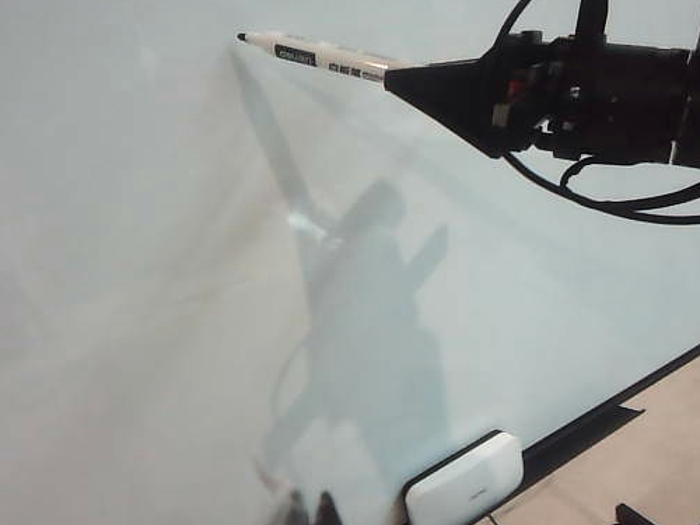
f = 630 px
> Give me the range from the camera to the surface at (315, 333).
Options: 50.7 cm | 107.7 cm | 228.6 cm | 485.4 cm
50.7 cm
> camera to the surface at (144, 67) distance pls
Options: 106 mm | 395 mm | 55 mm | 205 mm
395 mm
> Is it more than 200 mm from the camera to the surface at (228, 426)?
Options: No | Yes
Yes
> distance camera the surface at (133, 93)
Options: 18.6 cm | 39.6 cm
39.6 cm
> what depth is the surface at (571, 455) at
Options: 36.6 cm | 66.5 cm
66.5 cm
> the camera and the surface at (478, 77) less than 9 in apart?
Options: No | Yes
No
